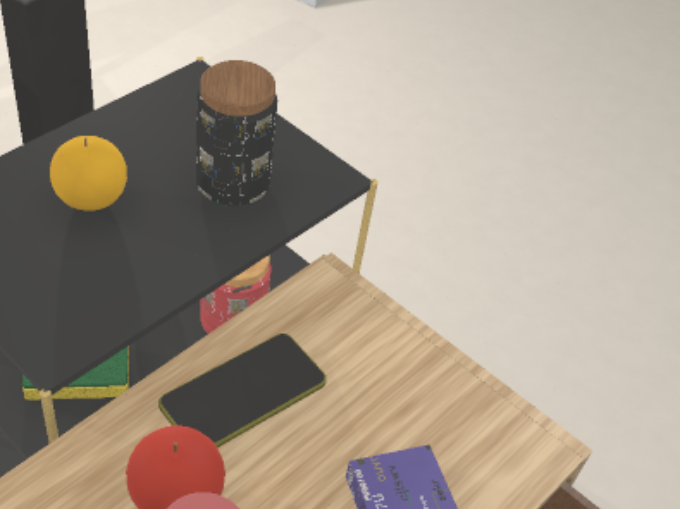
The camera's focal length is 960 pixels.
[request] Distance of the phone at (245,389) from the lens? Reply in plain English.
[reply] Close to 85.1 centimeters.
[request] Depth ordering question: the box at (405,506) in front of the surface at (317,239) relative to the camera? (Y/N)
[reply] Y.
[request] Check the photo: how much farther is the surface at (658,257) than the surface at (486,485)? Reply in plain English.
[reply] Just about 202.7 centimeters.
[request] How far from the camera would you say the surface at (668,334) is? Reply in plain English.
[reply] 264.8 centimeters from the camera.
